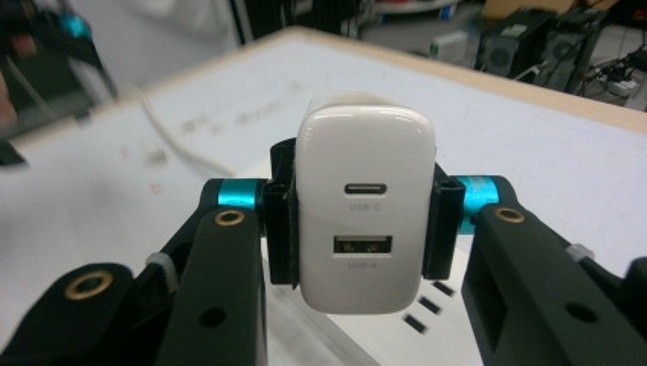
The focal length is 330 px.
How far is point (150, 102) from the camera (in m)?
0.49
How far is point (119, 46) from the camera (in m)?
1.51
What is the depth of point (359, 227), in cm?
8.0
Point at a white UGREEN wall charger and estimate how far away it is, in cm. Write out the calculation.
Position in the image: (365, 154)
Edge pixels: (299, 203), (428, 203)
Apparent span = 428 - 299 = 129 px
Real span: about 3.0 cm
Depth = focal length * real span / apparent span = 330 * 3.0 / 129 = 7.7 cm
